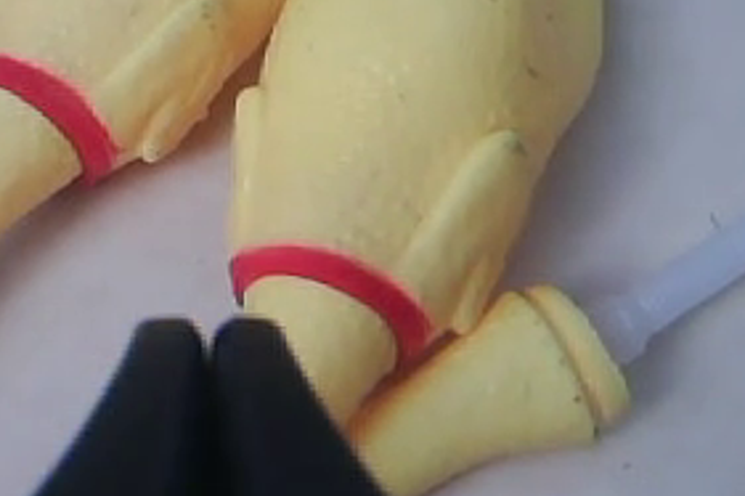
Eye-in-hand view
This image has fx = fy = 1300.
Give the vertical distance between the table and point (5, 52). 5.7 centimetres
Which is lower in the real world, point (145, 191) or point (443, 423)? Point (145, 191)
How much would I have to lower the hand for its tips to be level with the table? 23.0 centimetres
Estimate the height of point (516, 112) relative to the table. 6.0 centimetres
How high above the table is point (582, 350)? 3.7 centimetres
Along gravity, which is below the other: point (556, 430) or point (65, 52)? Point (556, 430)
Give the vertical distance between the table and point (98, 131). 4.2 centimetres
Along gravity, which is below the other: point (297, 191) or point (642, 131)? Point (642, 131)
